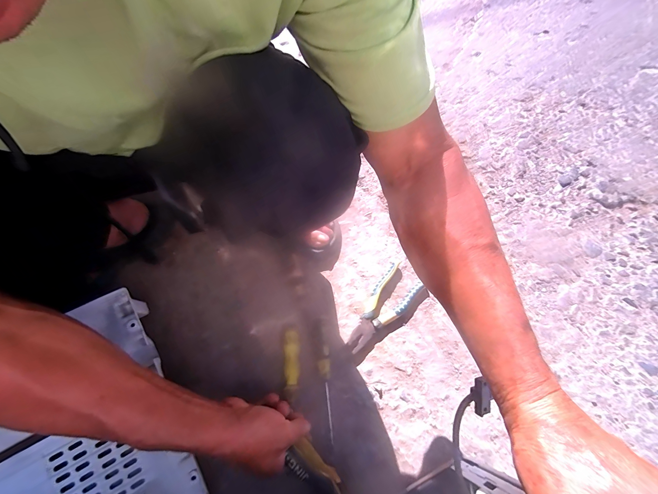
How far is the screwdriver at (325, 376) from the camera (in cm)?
45.0
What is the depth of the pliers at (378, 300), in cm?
50.5
